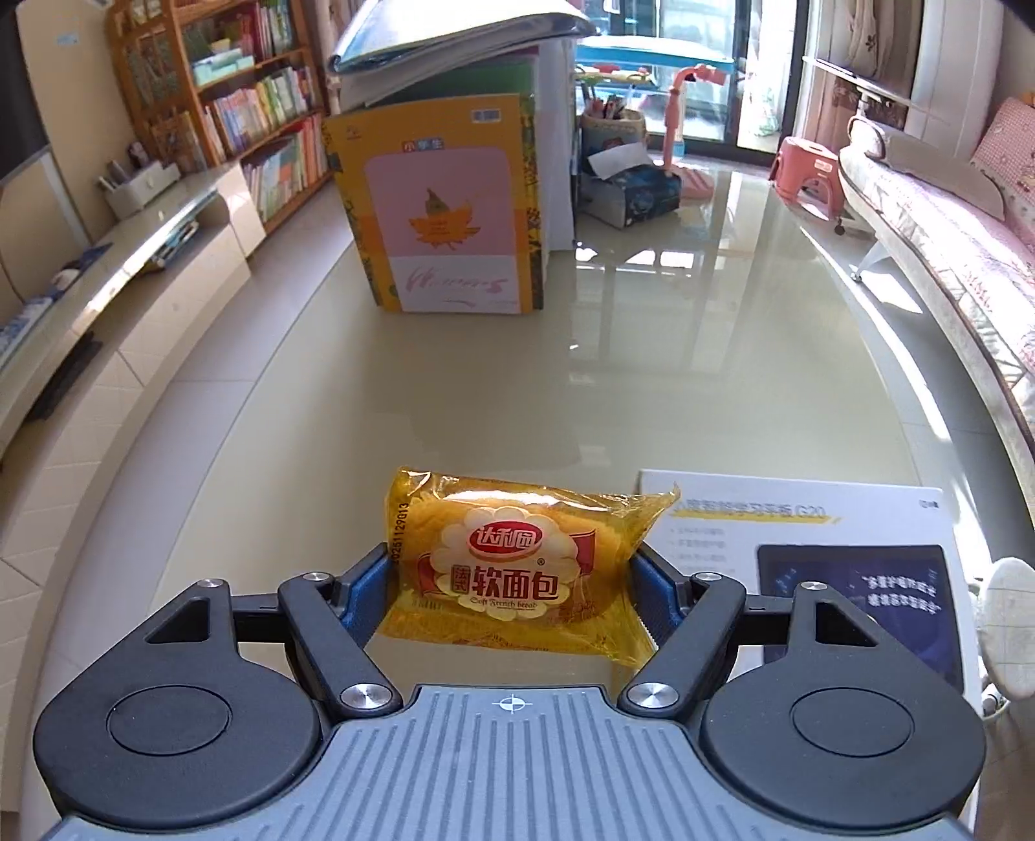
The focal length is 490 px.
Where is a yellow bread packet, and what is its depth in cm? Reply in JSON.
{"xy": [501, 565], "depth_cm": 11.4}
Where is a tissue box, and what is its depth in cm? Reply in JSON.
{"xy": [645, 191], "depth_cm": 57.2}
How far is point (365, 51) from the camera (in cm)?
27.1
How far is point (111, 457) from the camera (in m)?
0.853
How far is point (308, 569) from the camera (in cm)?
33.8
